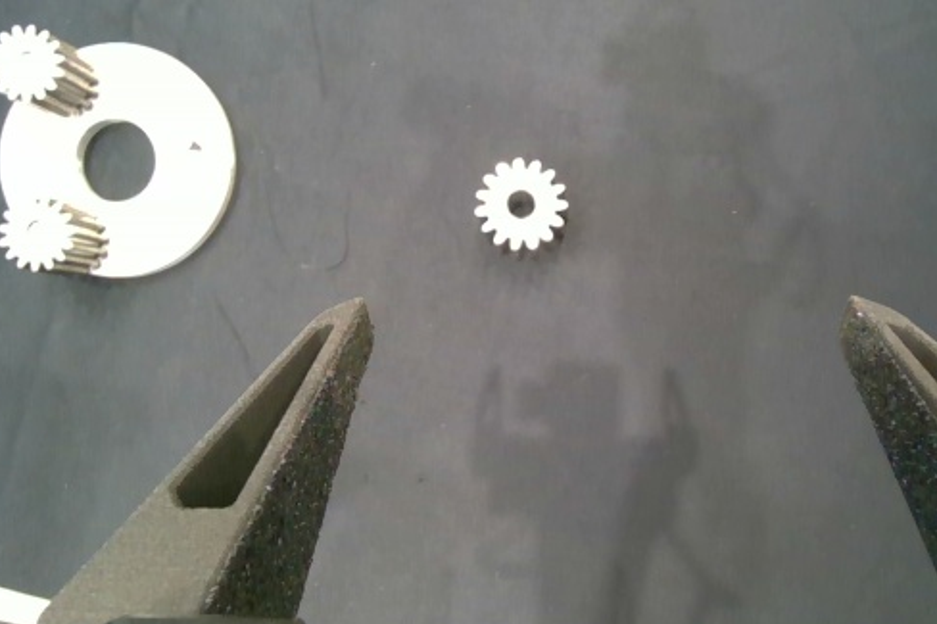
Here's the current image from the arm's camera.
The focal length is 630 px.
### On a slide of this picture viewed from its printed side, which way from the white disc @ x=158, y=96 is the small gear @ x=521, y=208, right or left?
right

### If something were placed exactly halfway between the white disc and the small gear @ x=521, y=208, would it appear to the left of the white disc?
no

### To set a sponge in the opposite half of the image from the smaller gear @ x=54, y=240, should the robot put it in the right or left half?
right

